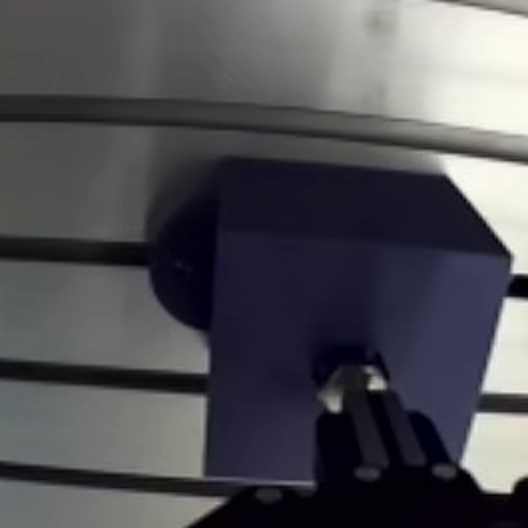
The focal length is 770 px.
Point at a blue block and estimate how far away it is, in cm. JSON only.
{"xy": [363, 260], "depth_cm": 18.4}
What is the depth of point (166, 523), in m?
0.32
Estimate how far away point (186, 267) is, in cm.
24.7
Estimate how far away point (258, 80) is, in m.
0.23
